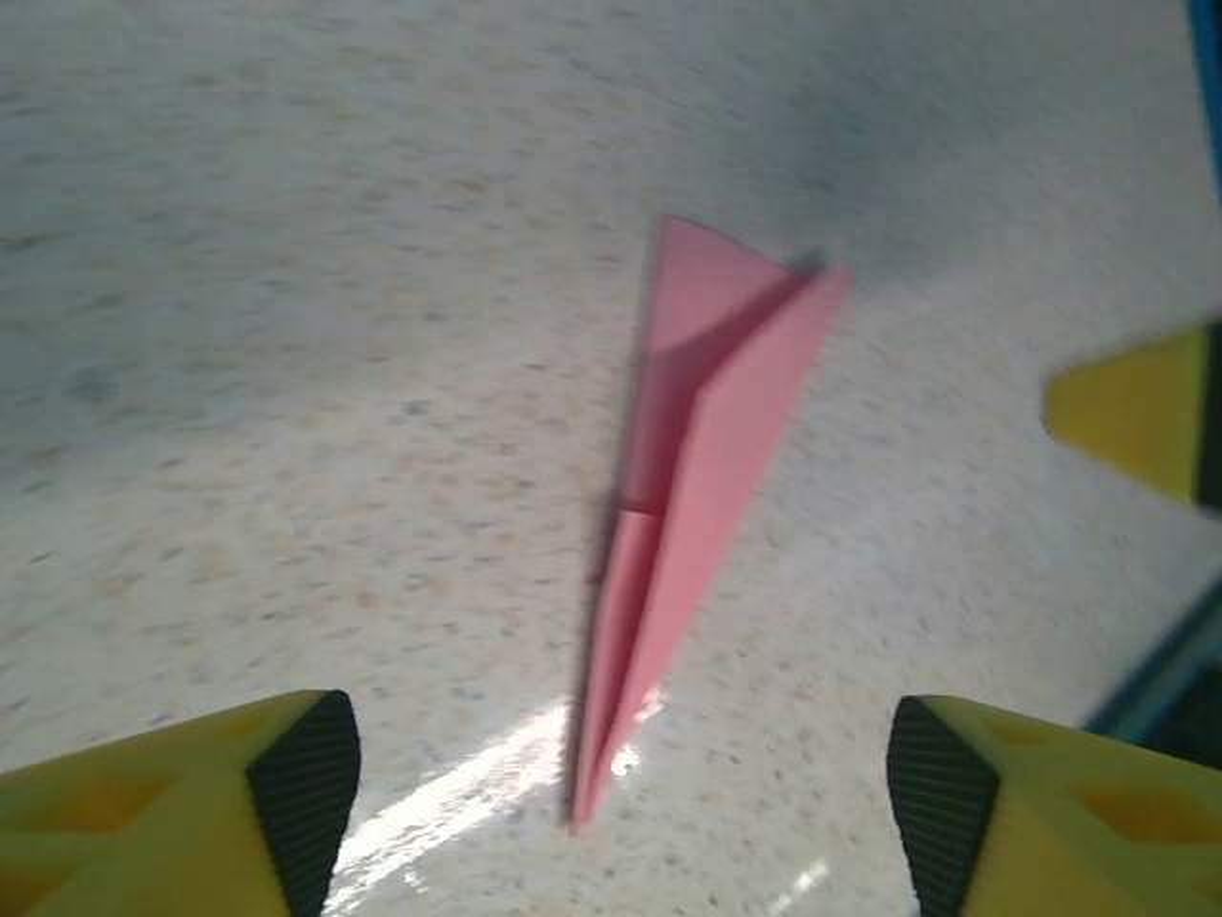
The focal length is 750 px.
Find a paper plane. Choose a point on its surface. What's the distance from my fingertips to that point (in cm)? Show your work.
Where the fingertips would meet: pixel (620, 730), depth ≈ 9.3 cm
Paper plane: pixel (697, 497), depth ≈ 23.1 cm
Forward = object depth - fingertip depth = 23.1 - 9.3 = 13.8 cm
Right of the fingertips ≈ 2.6 cm
Down from the fingertips ≈ -2.2 cm
Distance = sqrt(forward^2 + right^2 + down^2) = sqrt(13.8^2 + 2.6^2 + (-2.2)^2) = 14.2 cm
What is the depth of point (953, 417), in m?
0.331
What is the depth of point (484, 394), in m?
0.213
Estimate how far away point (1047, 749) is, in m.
0.073
